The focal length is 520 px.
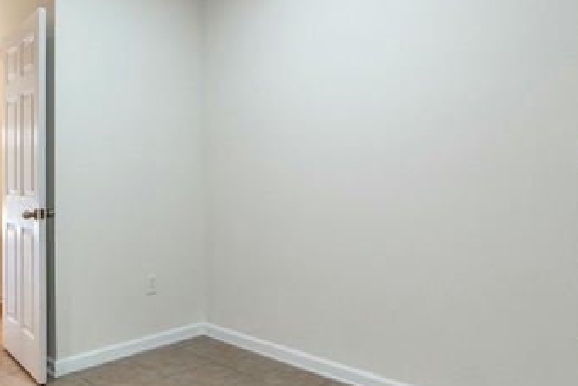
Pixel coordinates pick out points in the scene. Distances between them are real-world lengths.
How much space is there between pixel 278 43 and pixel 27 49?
5.06 ft

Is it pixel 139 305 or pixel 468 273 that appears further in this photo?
pixel 139 305

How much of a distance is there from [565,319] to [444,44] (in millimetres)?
1321

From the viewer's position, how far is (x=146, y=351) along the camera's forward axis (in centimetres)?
343

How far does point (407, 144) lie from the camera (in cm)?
267

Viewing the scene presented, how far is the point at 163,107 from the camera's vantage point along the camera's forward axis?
355 cm

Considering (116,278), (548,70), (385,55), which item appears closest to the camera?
(548,70)

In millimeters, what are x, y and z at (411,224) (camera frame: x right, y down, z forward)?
(611, 154, 2681)

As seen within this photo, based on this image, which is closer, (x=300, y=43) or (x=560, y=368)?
(x=560, y=368)

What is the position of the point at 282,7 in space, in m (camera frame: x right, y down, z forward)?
(-0.05, -1.18, 3.23)

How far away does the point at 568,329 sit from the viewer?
87.9 inches

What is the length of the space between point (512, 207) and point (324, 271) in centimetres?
114

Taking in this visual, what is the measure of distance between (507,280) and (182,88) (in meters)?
2.44

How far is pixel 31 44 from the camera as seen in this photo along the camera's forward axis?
2.93 metres

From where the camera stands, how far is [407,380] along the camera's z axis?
108 inches

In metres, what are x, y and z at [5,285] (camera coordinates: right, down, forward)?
(-1.88, 0.61, 3.32)

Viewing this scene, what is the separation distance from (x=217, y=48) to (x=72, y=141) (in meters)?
1.26

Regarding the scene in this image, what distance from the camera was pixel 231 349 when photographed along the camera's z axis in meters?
3.53

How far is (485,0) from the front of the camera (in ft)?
7.84

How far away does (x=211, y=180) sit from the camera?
12.3 ft

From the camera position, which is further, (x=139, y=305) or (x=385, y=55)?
(x=139, y=305)

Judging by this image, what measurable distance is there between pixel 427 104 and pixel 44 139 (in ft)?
7.04

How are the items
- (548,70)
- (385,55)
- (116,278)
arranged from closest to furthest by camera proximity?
(548,70)
(385,55)
(116,278)
